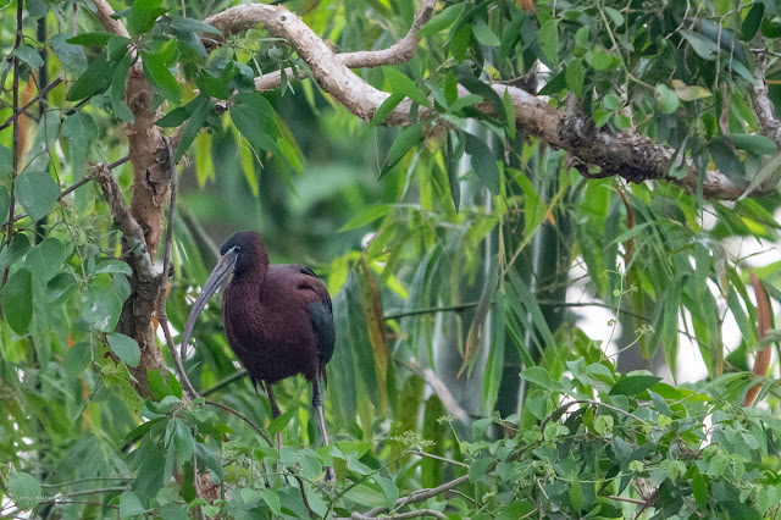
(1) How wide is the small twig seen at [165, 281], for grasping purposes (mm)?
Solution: ~7 mm.
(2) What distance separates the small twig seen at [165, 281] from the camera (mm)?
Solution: ~1547 mm.
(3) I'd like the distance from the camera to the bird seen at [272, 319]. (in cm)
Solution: ~190.0 cm.
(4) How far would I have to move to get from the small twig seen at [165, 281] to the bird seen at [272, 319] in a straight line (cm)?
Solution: ~36.6 cm.
